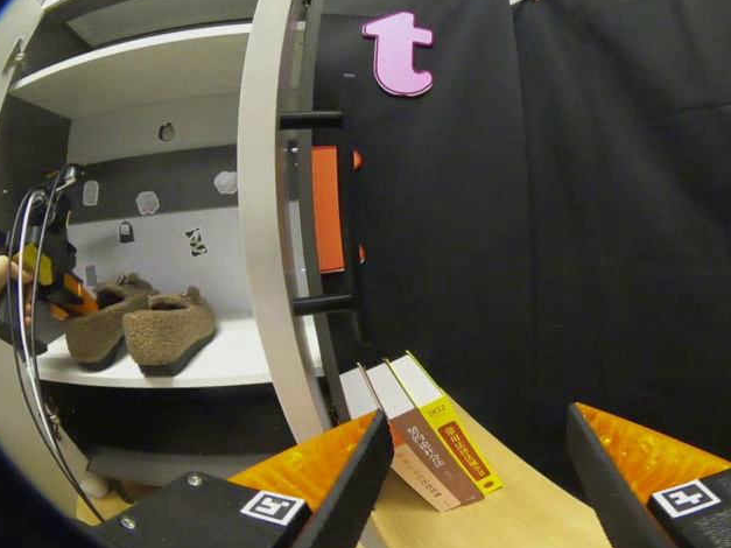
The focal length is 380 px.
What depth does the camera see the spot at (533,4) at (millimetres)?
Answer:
912mm
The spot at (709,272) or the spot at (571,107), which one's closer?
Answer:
The spot at (709,272)
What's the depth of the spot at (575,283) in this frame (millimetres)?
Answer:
947mm
